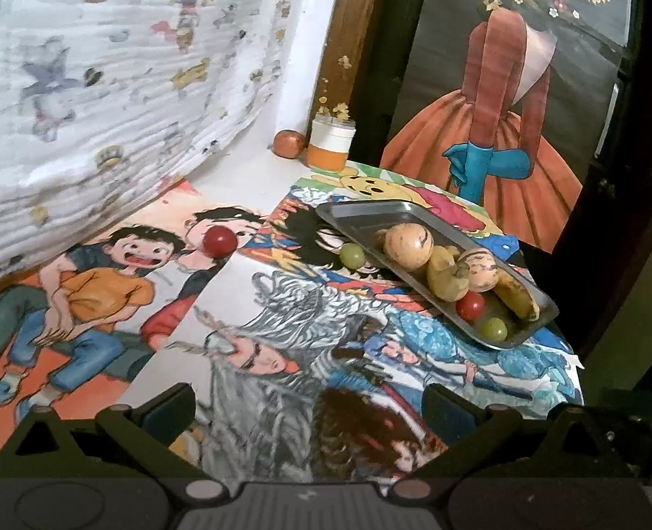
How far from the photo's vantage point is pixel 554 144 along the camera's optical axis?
0.811 m

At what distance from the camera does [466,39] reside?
0.749 m

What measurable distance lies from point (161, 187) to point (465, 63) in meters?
0.829

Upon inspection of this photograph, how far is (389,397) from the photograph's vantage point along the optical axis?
209mm

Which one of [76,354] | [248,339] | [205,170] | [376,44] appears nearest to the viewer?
[76,354]

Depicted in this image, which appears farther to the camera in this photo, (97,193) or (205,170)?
(205,170)

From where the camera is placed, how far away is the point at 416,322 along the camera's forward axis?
302 mm

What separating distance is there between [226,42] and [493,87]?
2.435 ft

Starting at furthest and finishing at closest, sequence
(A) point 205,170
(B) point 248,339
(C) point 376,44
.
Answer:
(C) point 376,44 → (A) point 205,170 → (B) point 248,339

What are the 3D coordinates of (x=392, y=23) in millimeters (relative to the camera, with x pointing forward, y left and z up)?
(774, -183, 647)

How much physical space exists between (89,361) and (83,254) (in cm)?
12.7

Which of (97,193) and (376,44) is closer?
(97,193)

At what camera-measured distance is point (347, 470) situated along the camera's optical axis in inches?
6.15

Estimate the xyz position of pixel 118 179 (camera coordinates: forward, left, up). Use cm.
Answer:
(26.8, 18.0, 8.0)

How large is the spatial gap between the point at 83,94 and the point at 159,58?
0.313 ft

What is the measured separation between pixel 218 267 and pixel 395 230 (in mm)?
188

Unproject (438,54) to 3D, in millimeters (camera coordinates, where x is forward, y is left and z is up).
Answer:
(788, -299, 560)

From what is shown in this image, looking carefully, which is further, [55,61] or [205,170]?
[205,170]

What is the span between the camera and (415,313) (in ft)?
1.040

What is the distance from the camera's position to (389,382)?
221mm

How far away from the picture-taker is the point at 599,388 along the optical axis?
0.711 m

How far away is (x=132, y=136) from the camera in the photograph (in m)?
0.269

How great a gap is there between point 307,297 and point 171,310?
0.111 meters
